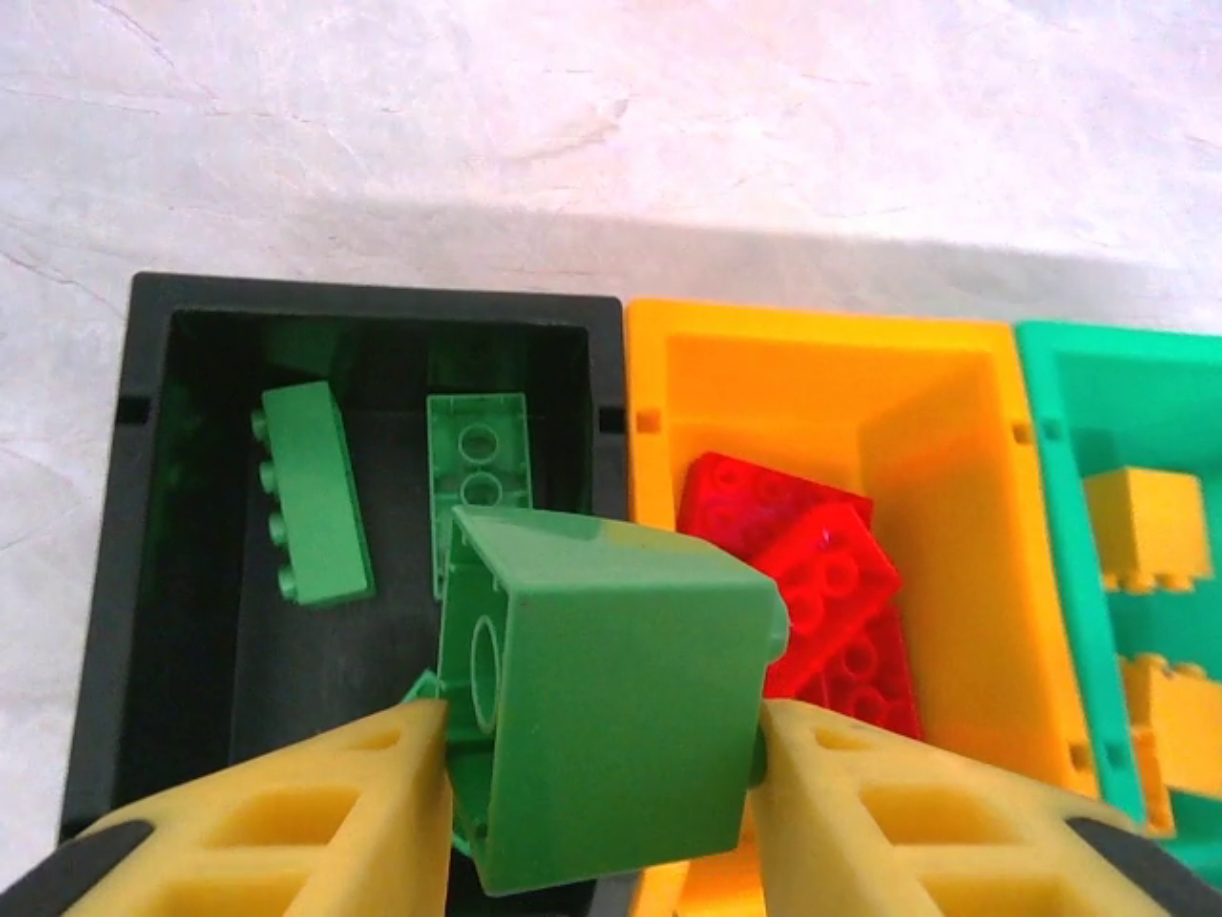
in this photo, which way does the green container seen at (1121, 396) have to slide to end up at the black container seen at (210, 673): right or left? -> left
Is a finger opening of 5 centimetres wide enough for the green lego seen at (298, 425)? True or false? -> true
Horizontal centring check: should the green lego seen at (298, 425) move left or right, with the camera held still? -> right
With respect to the image's vertical axis, is the black container seen at (210, 673) displaced down or up from the green lego seen at (298, 425)? -> down
In the image, going from the green container seen at (1121, 396) to the black container seen at (210, 673), is the direction up or down? -> down
